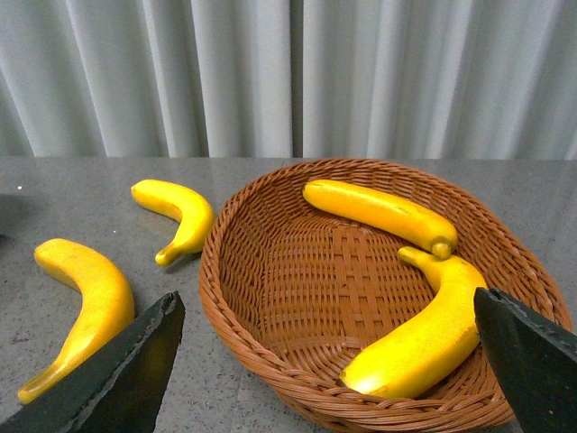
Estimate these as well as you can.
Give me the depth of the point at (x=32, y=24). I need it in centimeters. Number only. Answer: 57.6
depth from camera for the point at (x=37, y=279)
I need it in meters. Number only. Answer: 0.359
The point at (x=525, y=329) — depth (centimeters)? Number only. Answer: 8.1
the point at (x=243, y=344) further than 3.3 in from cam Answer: yes
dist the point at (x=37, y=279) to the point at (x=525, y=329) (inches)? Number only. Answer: 16.4
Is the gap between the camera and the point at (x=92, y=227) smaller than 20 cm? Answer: no
